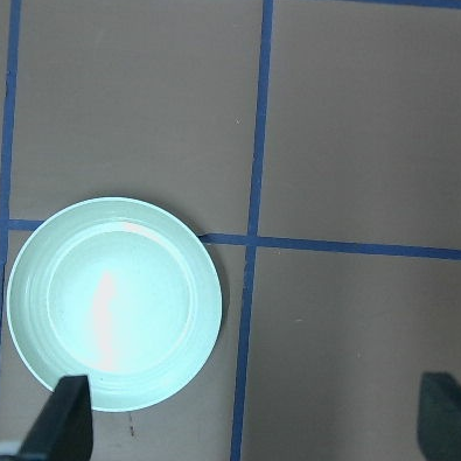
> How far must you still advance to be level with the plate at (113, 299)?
352 millimetres
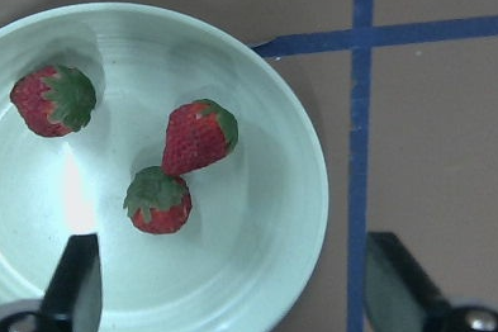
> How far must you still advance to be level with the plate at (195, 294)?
137 millimetres
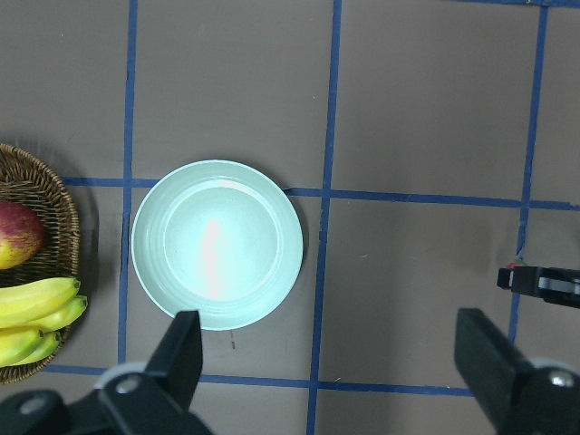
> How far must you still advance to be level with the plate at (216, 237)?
342 millimetres
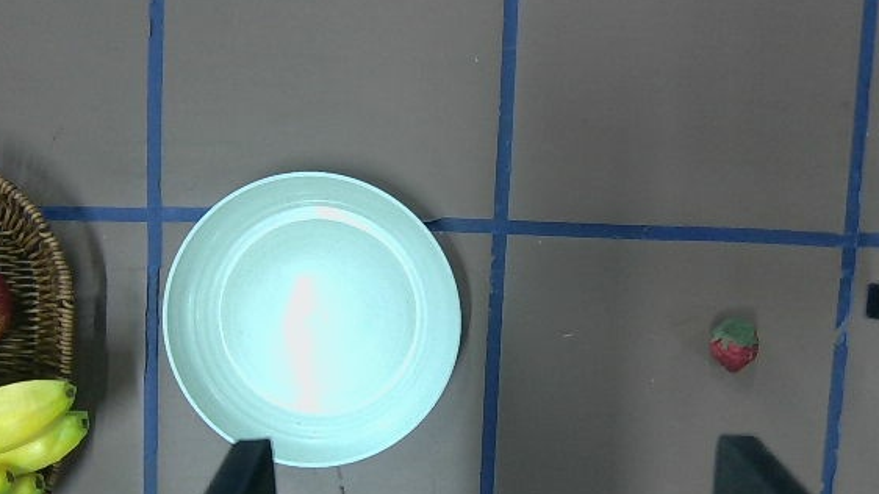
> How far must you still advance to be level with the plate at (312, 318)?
339 millimetres
